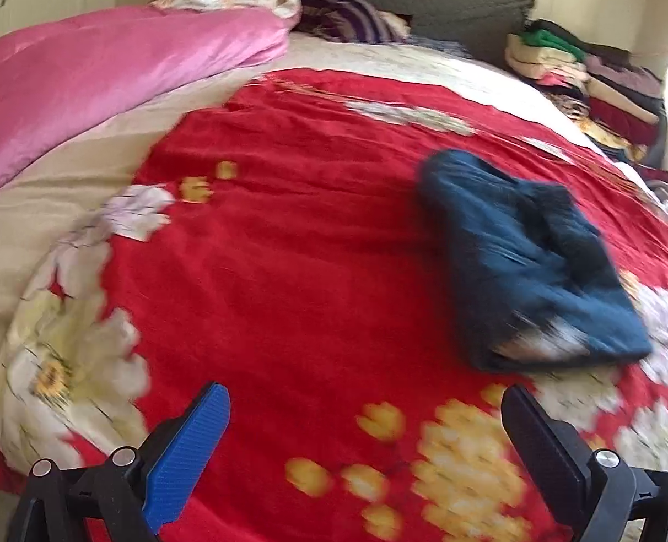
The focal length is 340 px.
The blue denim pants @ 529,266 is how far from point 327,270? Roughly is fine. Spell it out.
thirteen centimetres

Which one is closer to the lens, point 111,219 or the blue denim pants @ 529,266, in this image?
the blue denim pants @ 529,266

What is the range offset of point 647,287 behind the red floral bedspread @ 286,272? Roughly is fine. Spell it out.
four centimetres

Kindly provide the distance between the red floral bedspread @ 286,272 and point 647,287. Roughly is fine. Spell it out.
thirty-seven centimetres

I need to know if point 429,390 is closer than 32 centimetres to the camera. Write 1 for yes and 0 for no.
1

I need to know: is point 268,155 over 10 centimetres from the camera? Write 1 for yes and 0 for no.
1

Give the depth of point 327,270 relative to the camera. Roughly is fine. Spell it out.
twenty-two centimetres

